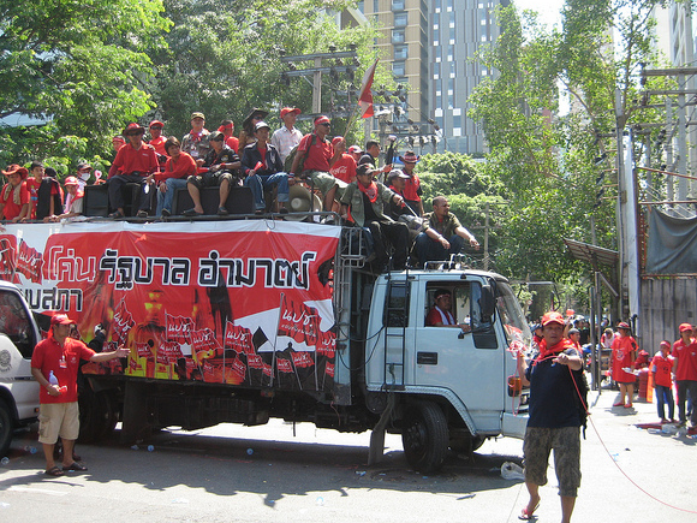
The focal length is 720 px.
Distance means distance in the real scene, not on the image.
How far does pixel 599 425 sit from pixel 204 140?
8.80 metres

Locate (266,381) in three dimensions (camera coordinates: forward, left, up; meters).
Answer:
(8.72, 1.00, -1.45)

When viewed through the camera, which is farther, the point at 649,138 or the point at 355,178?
the point at 649,138

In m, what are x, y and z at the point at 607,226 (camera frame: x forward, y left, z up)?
(32.07, -11.50, 1.55)

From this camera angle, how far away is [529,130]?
112ft

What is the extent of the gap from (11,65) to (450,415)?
12924 millimetres

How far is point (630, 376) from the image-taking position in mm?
15092

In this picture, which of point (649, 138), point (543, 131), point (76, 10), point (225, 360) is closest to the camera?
point (225, 360)

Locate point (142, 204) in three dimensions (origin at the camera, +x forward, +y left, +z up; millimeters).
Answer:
(10249, 2937, 805)

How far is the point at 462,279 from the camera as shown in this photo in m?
8.52

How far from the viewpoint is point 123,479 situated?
7.99 meters

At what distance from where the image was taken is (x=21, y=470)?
322 inches

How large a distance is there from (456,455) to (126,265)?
16.7ft

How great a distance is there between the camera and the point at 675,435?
12081 mm

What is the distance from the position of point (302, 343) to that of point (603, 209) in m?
26.4

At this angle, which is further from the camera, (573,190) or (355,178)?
(573,190)

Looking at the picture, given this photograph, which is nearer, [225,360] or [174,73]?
[225,360]

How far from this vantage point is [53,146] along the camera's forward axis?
60.1 feet

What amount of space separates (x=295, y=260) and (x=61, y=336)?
278cm

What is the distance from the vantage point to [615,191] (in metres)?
31.2

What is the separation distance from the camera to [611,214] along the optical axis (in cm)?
3189

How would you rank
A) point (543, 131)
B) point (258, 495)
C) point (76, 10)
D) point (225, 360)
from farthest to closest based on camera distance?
point (543, 131), point (76, 10), point (225, 360), point (258, 495)

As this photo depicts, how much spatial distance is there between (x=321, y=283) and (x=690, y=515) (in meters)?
4.47
